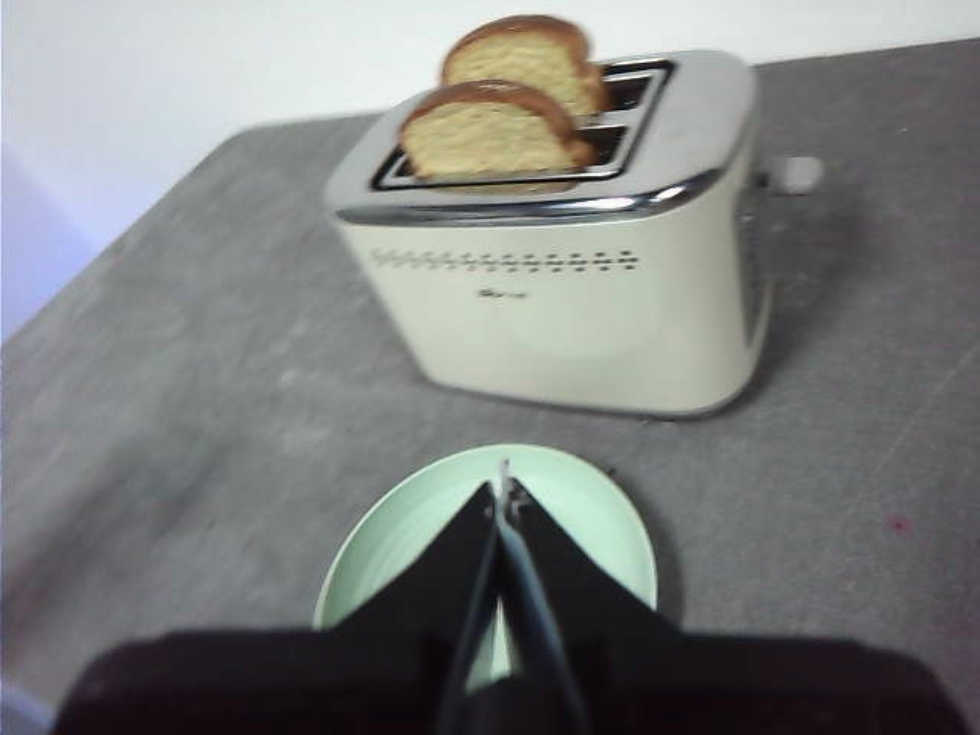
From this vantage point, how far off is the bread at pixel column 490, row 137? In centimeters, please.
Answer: Its depth is about 36.8 centimeters.
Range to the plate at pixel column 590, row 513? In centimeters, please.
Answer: 41.6 centimeters.
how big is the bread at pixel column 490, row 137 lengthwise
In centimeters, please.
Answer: It measures roughly 9.9 centimeters.
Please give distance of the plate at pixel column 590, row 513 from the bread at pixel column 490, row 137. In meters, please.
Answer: I'd say 0.225 meters.
